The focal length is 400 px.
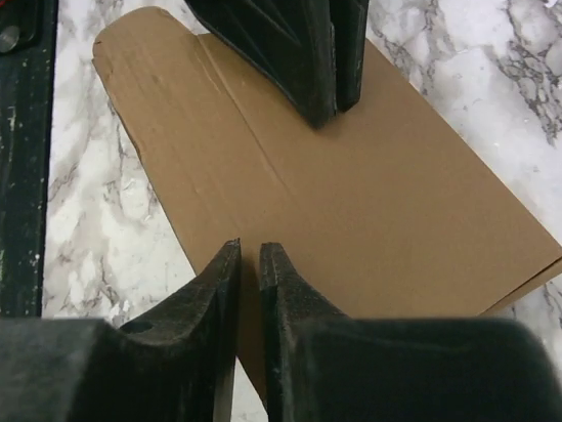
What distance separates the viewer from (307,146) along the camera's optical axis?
177mm

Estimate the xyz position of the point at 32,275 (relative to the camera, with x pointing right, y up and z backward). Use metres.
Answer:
(-0.210, -0.054, -0.333)

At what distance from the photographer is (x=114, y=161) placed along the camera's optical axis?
329 millimetres

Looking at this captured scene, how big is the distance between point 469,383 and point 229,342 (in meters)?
0.087

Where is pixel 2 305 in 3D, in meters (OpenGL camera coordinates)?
(-0.237, -0.081, -0.335)

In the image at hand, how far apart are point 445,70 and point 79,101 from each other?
30.5 cm

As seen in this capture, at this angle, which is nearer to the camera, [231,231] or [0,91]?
[231,231]

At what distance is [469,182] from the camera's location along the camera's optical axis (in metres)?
0.179

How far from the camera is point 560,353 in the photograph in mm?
210

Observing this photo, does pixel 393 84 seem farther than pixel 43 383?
Yes

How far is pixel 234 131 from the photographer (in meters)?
0.176

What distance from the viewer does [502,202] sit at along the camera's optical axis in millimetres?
176

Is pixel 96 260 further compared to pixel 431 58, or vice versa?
pixel 96 260

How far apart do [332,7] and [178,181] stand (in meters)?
0.097

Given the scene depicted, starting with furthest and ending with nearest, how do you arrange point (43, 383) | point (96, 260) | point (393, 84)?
point (96, 260) > point (393, 84) > point (43, 383)

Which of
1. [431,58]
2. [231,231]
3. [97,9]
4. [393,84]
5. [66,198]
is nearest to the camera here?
[231,231]

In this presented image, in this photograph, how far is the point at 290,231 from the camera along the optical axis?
0.530ft

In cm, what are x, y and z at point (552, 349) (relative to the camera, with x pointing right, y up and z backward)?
(13.9, -7.1, -21.1)

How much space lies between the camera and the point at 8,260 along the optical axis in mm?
344

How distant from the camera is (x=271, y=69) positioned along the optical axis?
0.176 m

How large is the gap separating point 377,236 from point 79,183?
0.895ft

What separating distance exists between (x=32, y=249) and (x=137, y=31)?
235 mm

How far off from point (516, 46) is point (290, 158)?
0.577 ft
